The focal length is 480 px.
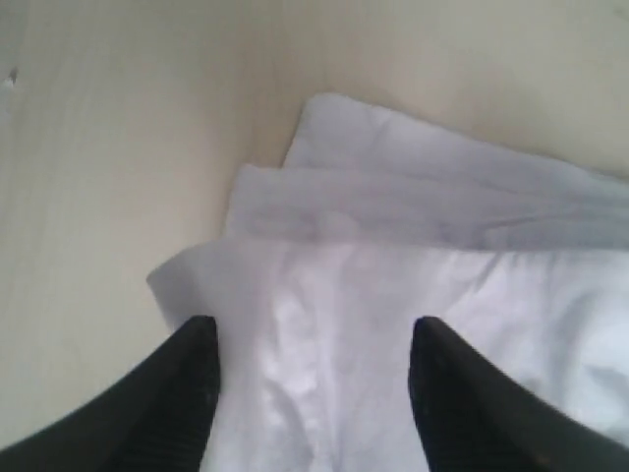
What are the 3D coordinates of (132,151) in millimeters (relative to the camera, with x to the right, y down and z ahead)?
(-83, -30, 224)

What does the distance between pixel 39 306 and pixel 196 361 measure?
13.3cm

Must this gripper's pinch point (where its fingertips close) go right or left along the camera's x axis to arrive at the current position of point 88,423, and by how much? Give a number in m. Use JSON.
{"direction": "left", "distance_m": 0.034}

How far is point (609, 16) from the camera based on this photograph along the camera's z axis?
0.251 m

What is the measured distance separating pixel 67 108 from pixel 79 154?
0.097ft

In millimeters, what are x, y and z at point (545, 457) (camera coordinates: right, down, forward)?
(30, 31, 64)

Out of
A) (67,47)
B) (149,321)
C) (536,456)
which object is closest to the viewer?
(536,456)

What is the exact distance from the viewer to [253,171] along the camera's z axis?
0.220m

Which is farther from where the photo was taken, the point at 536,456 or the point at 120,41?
the point at 120,41

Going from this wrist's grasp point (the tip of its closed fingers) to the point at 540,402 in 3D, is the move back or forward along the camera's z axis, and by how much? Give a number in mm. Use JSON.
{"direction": "back", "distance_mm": 39}

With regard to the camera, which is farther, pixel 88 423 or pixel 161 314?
pixel 161 314

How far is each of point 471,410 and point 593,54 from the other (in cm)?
22.5

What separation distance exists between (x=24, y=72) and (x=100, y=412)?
22.9 centimetres

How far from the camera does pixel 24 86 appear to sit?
242mm

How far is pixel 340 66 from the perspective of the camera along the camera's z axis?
0.791 feet

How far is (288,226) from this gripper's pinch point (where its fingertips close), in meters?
0.096

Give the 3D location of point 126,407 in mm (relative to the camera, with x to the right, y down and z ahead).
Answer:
(-29, 30, 77)

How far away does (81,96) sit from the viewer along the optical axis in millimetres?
239

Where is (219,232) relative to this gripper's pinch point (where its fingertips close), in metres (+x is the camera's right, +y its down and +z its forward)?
(-0.042, -0.027, 0.089)

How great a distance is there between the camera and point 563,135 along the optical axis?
0.224 metres

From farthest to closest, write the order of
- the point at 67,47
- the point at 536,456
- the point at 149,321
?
the point at 67,47 → the point at 149,321 → the point at 536,456

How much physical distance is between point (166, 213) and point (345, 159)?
0.273 ft

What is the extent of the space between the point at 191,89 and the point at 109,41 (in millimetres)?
55

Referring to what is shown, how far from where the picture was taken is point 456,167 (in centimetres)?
22.1

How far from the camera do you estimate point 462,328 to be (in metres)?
0.199

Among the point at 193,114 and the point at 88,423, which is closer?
the point at 88,423

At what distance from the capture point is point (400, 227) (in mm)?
211
